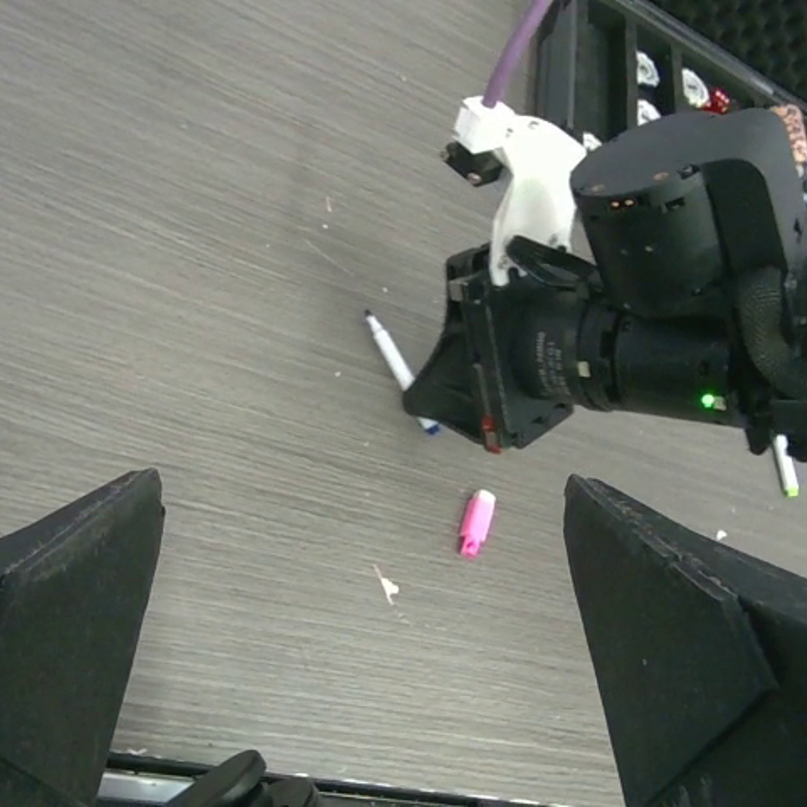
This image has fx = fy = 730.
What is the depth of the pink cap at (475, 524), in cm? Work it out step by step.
Actual span: about 4.1 cm
Edges: (466, 557), (486, 491)
Span in the image = sqrt((486 - 466)^2 + (557 - 491)^2) = 69 px
Depth = focal length * actual span / span in the image = 730 * 4.1 / 69 = 43.4 cm
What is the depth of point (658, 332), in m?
0.284
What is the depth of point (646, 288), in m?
0.260
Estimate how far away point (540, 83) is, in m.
0.589
